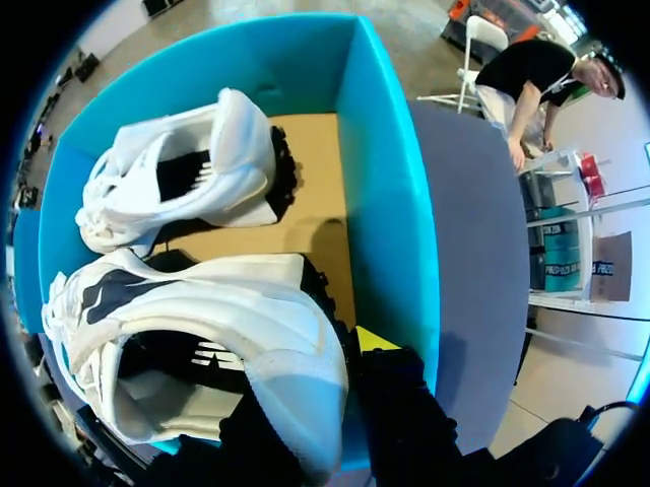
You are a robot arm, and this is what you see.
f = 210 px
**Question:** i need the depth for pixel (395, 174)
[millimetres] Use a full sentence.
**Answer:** The camera sees pixel (395, 174) at a depth of 95 mm.

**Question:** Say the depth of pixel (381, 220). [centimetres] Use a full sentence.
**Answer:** The estimated depth of pixel (381, 220) from the camera is 12.3 cm.

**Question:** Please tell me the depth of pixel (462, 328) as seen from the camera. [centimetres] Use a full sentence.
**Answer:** From the lens, pixel (462, 328) is about 23.5 cm away.

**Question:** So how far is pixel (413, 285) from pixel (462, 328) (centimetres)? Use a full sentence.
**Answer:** Between pixel (413, 285) and pixel (462, 328), the distance is 21.3 cm.

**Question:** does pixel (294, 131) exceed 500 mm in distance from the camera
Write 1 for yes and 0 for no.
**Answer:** 0

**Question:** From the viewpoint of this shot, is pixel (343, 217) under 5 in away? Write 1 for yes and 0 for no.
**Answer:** 0

